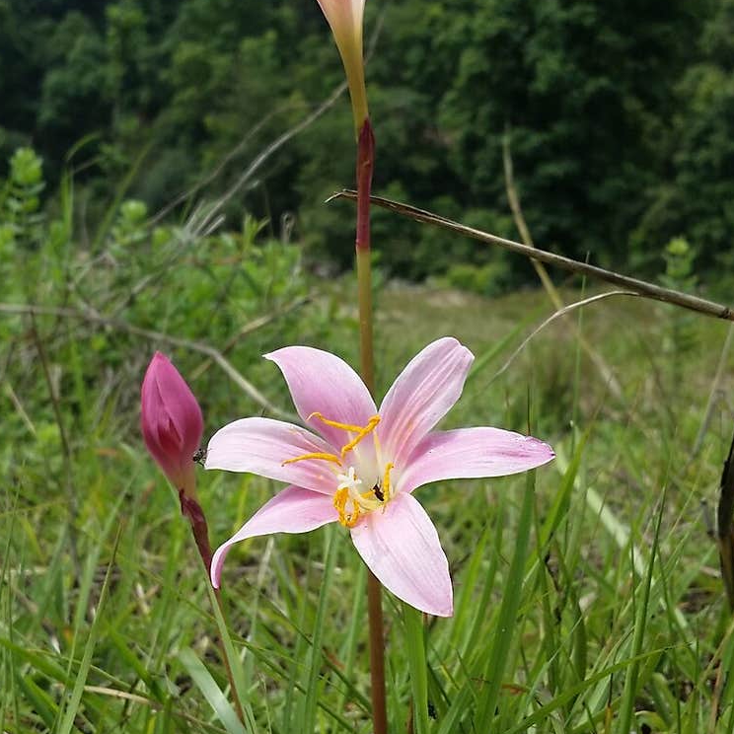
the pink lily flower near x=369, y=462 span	7.3 centimetres
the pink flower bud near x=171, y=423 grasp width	1.4 centimetres
